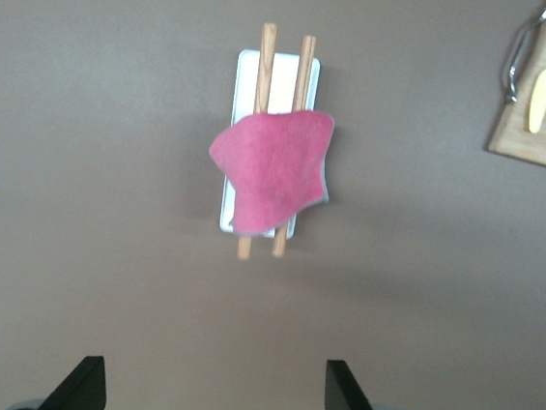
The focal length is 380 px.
Looking down from my wrist, is the cloth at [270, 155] off to my left?
no
How far should the end effector advance along its axis to be level with the cloth?
23.5 cm
